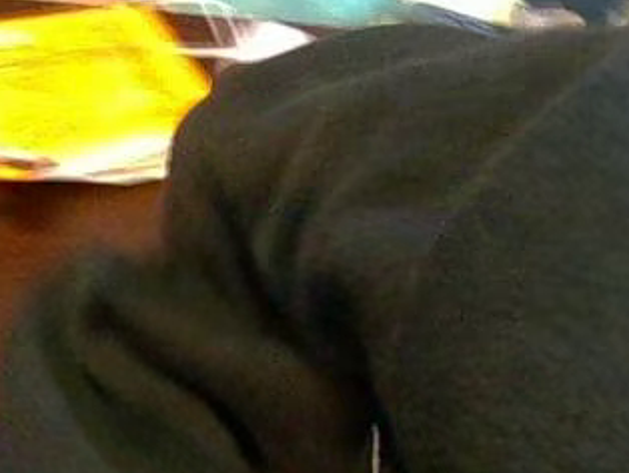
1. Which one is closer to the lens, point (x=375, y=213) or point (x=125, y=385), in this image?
Point (x=375, y=213).
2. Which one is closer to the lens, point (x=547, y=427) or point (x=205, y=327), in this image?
Point (x=547, y=427).
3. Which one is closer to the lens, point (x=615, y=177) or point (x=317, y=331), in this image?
Point (x=615, y=177).
